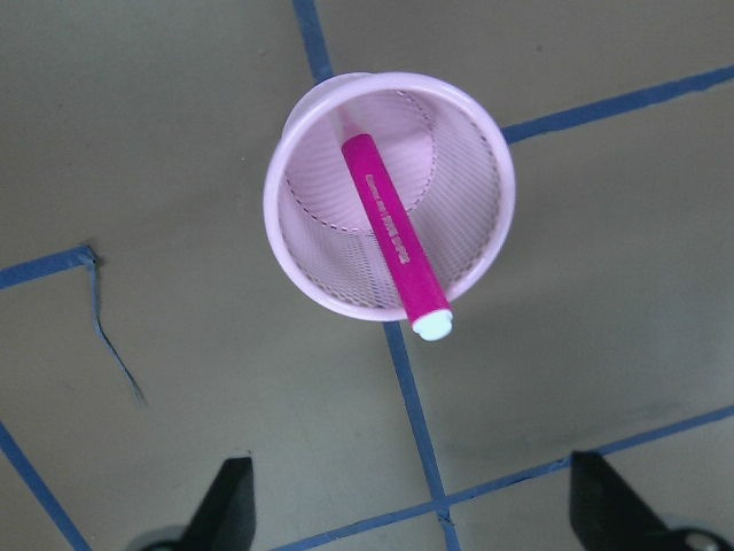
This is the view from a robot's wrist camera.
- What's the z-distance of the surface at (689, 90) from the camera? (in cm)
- ~28.8 cm
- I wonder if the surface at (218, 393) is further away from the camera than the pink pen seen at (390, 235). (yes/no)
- yes
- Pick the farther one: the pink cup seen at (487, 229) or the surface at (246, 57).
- the surface at (246, 57)
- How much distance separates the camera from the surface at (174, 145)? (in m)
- ~0.260 m
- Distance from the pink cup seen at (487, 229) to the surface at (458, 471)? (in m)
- ~0.233 m
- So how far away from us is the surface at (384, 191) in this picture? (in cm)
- ~21.7 cm
